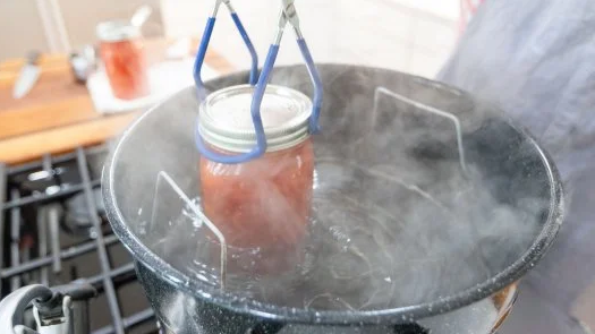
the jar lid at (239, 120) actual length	95 mm
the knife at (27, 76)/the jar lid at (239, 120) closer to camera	the jar lid
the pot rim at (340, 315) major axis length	274 mm
